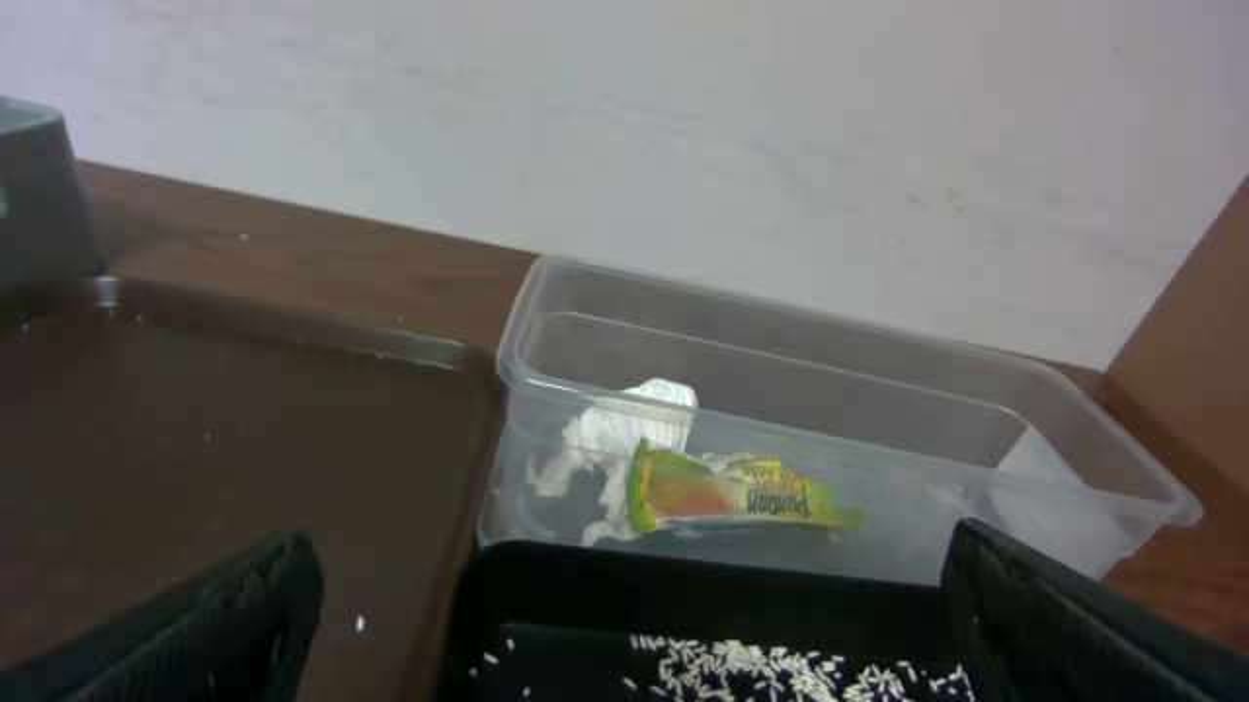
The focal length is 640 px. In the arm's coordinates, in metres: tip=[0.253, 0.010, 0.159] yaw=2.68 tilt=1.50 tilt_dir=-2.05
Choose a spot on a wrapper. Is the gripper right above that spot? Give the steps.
Wrapper: pixel (742, 494)
Going straight down, the gripper lands: below the picture
Offset right in the picture: about 0.074 m
Offset up in the picture: about 0.147 m
Picture right, in the arm's axes = (cos(yaw), sin(yaw)) = (cos(2.68), sin(2.68)) = (-0.895, 0.445)
Picture up, in the arm's axes = (-sin(yaw), cos(yaw)) = (-0.445, -0.895)
Move = offset right * picture right + offset up * picture up = 0.074 * (-0.895, 0.445) + 0.147 * (-0.445, -0.895) = (-0.132, -0.099) m
Goal = tip + move = (0.253, 0.010) + (-0.132, -0.099) = (0.121, -0.089) m
Length of the move = sqrt((-0.132)^2 + (-0.099)^2) = 0.165 m
Lined up (within 0.02 m)? 0.165 >= 0.02, so no
